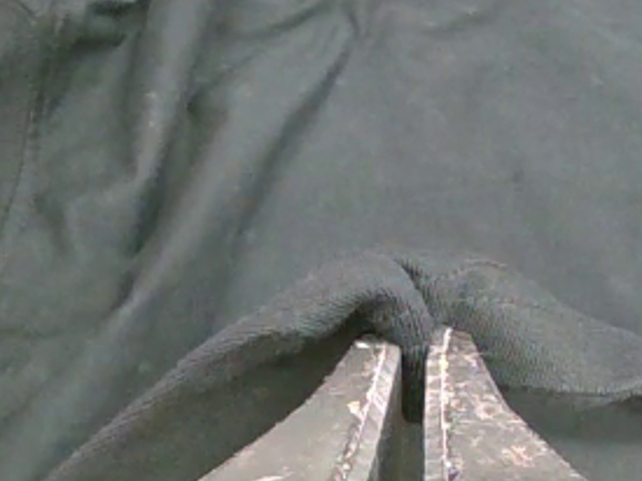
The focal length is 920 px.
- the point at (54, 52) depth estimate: 30.6 centimeters
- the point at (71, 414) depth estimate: 28.1 centimeters
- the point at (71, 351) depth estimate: 28.8 centimeters
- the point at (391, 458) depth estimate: 11.1 centimeters
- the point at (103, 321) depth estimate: 29.3 centimeters
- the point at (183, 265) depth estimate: 30.1 centimeters
